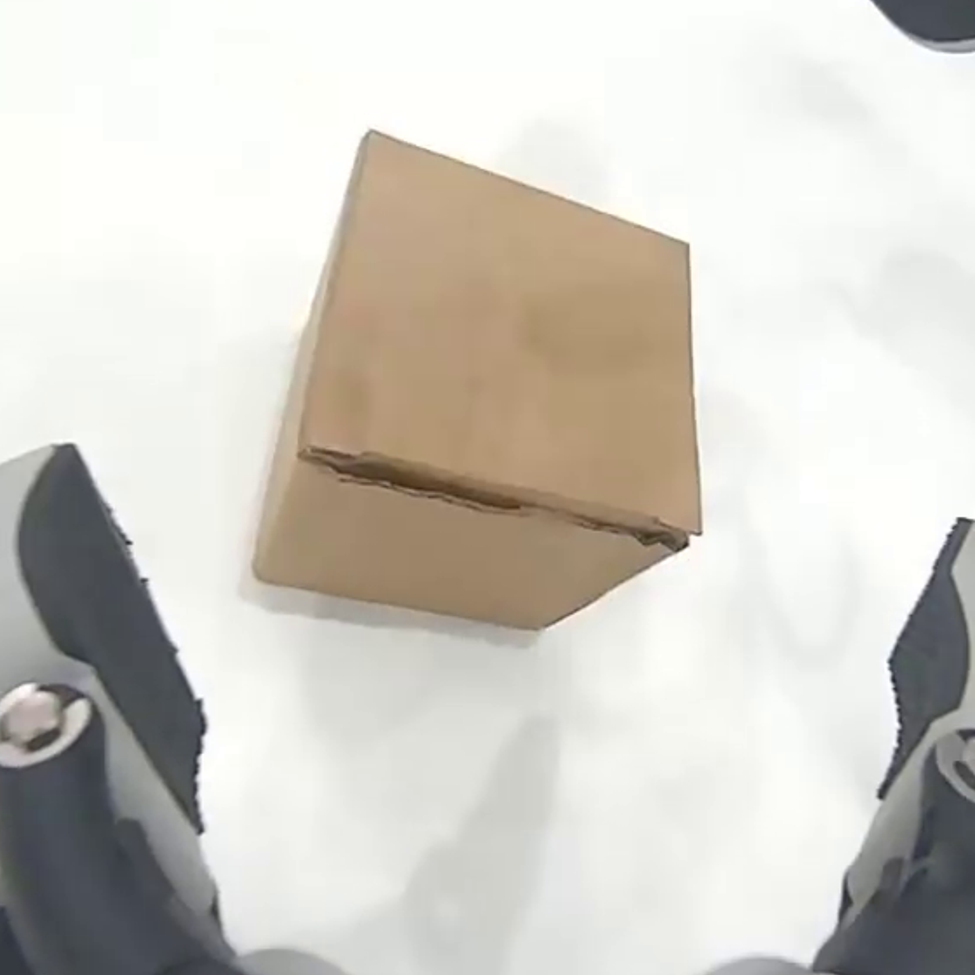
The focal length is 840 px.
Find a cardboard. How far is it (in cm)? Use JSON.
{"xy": [490, 408], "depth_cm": 16.4}
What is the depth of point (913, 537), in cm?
31.3
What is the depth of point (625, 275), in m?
0.191
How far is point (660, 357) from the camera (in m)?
0.186
